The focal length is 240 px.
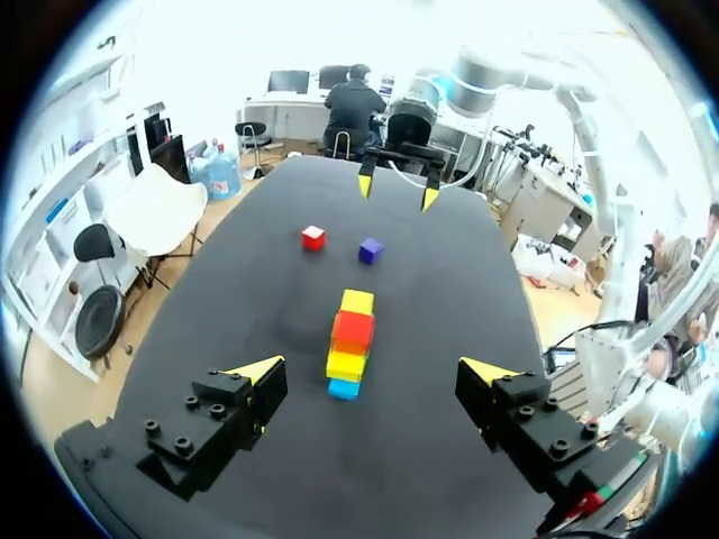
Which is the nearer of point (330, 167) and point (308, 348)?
point (308, 348)

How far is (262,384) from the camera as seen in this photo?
0.257ft

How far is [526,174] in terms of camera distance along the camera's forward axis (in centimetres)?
166.6

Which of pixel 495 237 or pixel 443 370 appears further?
pixel 495 237

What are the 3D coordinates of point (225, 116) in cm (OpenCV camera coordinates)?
(-154.4, -168.5, 173.7)

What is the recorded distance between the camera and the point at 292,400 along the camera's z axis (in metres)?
0.249

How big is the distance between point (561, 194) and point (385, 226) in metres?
1.857

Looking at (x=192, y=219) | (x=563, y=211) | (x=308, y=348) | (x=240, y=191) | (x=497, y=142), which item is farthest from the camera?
(x=497, y=142)

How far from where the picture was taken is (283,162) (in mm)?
665

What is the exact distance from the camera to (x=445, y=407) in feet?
0.890

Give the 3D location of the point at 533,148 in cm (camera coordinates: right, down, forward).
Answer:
(143.3, -110.9, 149.9)

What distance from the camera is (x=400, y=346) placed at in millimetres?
326

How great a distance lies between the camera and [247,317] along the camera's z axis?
311mm

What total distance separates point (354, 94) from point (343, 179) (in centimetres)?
146.6

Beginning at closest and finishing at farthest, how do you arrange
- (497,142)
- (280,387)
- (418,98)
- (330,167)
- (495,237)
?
(280,387), (418,98), (495,237), (330,167), (497,142)

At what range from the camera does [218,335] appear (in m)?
0.281

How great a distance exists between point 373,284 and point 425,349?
0.448ft

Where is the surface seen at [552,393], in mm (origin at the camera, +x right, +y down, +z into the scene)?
(555, 364, 494)

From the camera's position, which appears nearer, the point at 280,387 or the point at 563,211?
the point at 280,387

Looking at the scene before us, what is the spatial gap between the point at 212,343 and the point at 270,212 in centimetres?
31.4

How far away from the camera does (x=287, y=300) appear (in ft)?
1.132

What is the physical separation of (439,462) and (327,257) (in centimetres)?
36.9

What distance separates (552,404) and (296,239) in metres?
0.448
